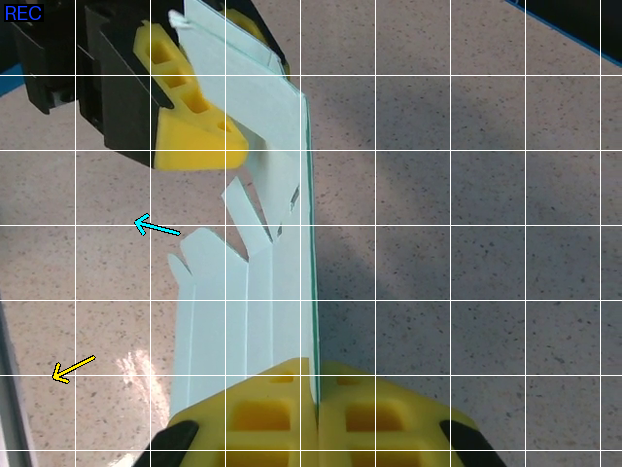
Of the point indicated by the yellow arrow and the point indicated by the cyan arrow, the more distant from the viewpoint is the point indicated by the cyan arrow.
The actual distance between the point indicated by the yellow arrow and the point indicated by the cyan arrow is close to 6.8 inches.
